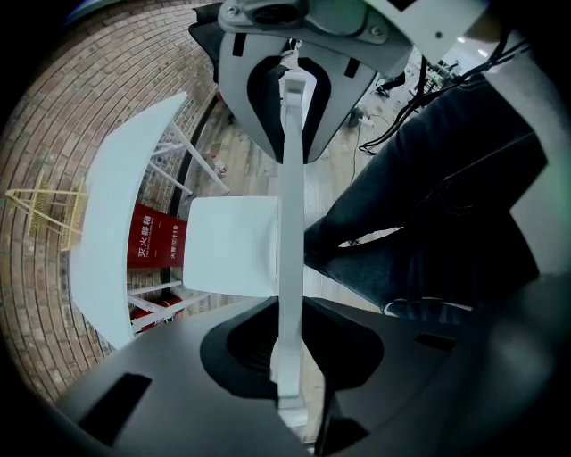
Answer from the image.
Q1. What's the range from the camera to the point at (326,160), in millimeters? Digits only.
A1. 1061

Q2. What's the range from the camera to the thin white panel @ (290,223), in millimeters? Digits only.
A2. 101

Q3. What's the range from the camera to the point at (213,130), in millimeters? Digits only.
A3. 1103

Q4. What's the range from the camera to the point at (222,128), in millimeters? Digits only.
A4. 1112

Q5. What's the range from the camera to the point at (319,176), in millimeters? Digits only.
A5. 1032

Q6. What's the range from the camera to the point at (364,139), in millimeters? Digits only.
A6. 1110

